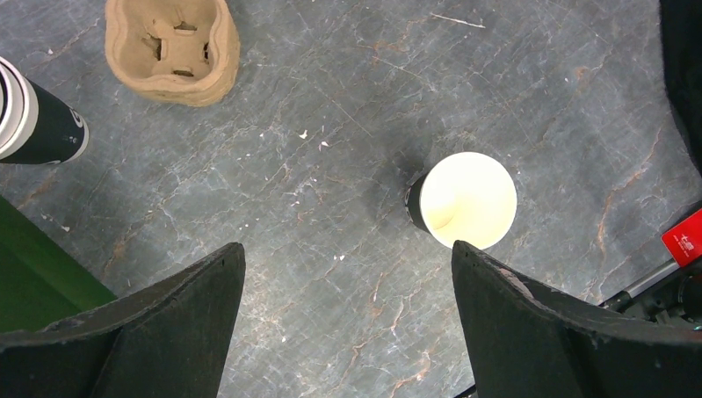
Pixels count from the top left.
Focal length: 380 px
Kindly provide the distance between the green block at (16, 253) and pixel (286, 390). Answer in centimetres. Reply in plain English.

Looks like 29.2 centimetres.

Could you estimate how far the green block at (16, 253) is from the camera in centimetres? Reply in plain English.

I'd say 33.6 centimetres.

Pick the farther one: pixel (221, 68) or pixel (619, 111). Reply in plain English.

Pixel (619, 111) sits farther back.

